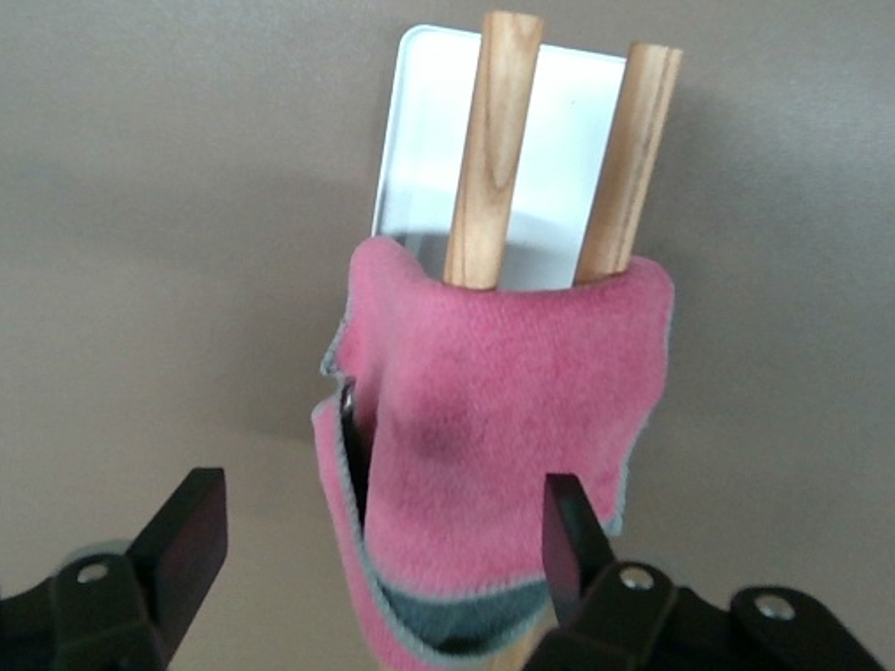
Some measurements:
required lateral move for the cloth at pixel (474, 395): right
L/R of the white tray at pixel (575, 81) w.r.t. gripper: right
distance camera to the white tray at pixel (575, 81): 0.28 m
fingertips to the cloth at pixel (474, 395) along approach axis: 0.02 m
Wrist camera up/down from the gripper's centerline toward the white tray at pixel (575, 81): up
